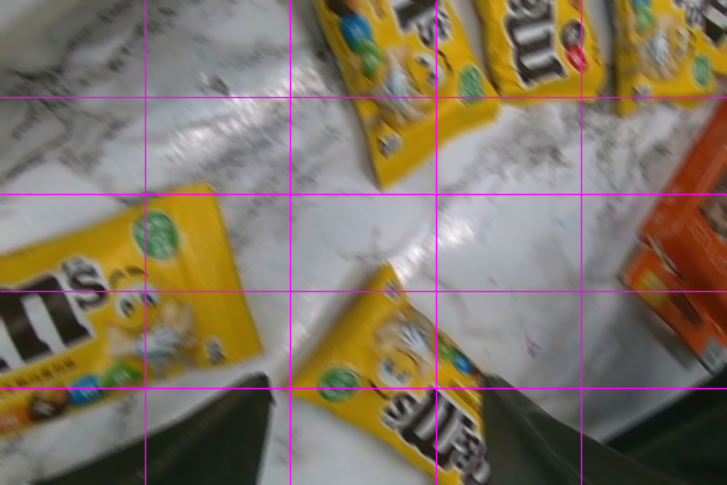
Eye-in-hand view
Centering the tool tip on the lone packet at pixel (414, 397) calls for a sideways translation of 1.4 centimeters to the right.
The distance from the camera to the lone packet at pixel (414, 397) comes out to 21.9 centimeters.
